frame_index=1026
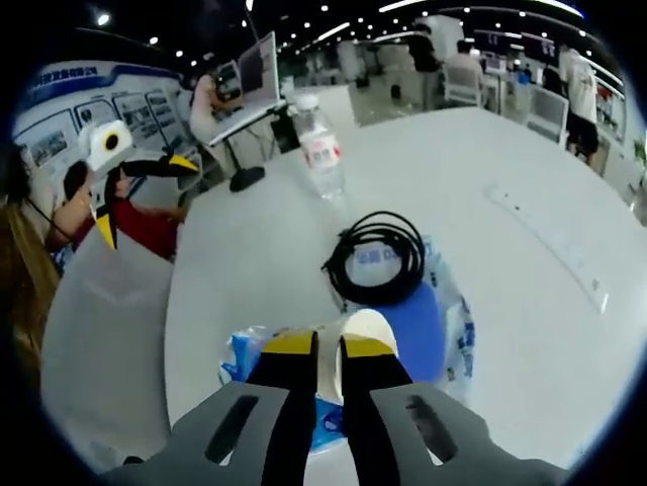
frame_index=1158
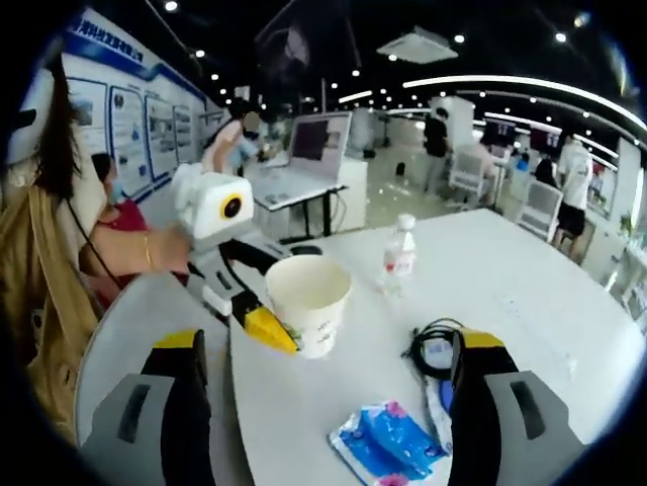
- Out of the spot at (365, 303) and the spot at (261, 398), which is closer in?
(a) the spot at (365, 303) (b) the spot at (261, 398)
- b
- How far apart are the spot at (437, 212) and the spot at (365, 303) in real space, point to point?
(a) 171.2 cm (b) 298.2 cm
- b
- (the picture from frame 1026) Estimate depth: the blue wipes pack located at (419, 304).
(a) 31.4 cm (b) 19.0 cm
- b
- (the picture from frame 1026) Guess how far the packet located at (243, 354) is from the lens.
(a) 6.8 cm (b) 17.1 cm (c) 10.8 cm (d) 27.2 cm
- b
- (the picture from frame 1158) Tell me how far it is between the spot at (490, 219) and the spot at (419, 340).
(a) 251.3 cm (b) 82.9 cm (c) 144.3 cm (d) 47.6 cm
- b
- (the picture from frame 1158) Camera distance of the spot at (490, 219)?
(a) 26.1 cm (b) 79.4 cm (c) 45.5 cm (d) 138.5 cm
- b
